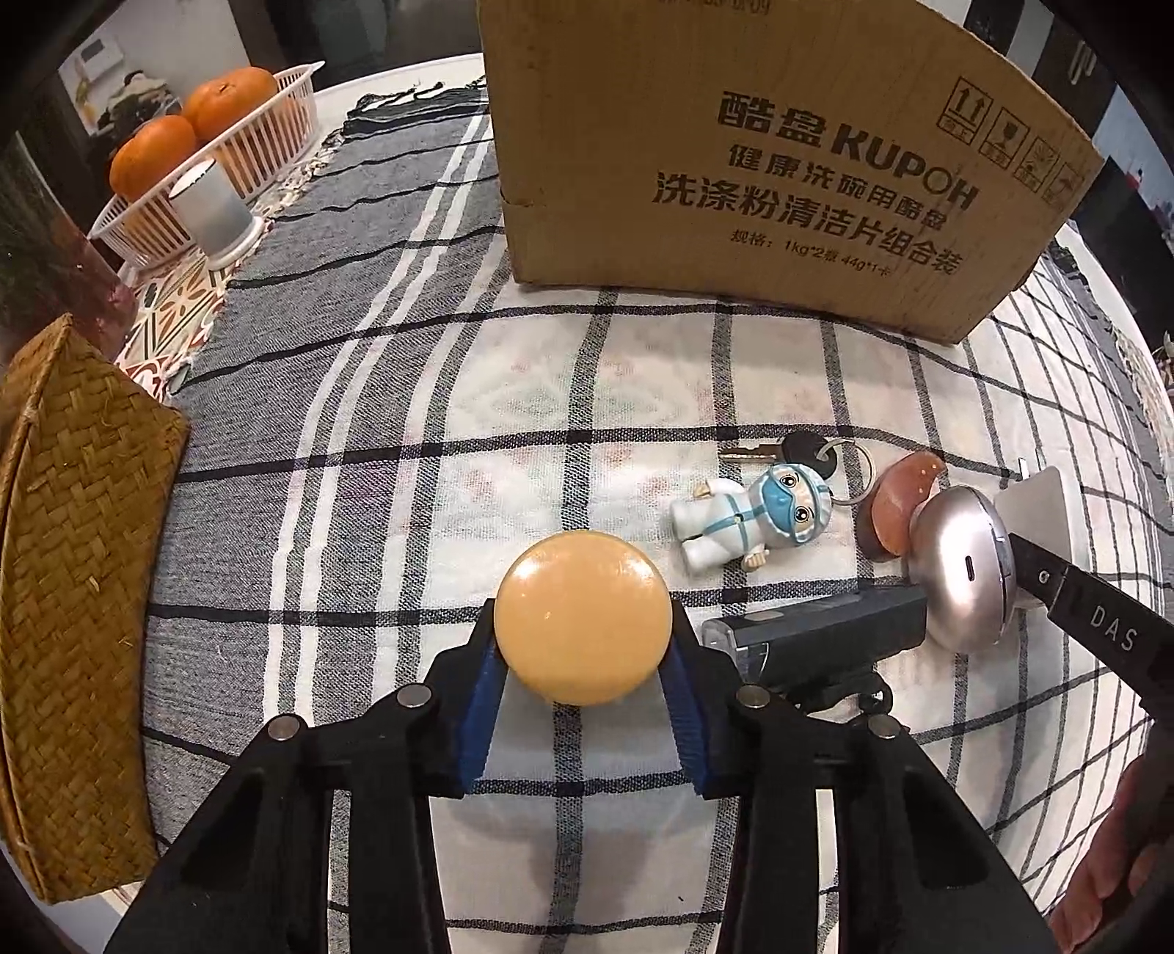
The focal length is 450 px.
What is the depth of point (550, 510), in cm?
14.4
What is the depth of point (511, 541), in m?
0.141
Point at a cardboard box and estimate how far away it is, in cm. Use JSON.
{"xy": [841, 157], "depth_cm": 9.3}
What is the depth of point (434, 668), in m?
0.087
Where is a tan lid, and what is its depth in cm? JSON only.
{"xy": [585, 607], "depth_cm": 9.4}
